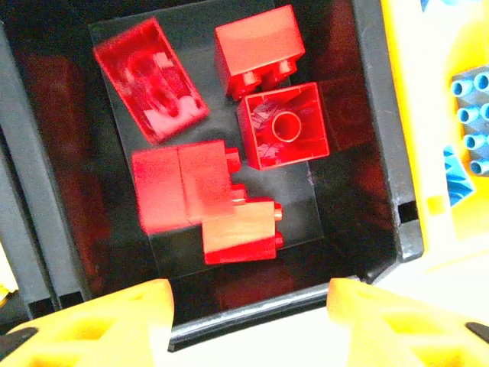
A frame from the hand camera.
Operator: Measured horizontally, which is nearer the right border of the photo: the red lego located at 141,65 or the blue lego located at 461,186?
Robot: The blue lego.
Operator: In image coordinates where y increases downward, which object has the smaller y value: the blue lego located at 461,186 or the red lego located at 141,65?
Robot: The red lego.
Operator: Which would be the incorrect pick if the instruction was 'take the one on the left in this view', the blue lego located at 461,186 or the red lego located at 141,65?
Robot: The blue lego.
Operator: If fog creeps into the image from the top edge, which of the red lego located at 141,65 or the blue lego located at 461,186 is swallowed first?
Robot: The red lego.
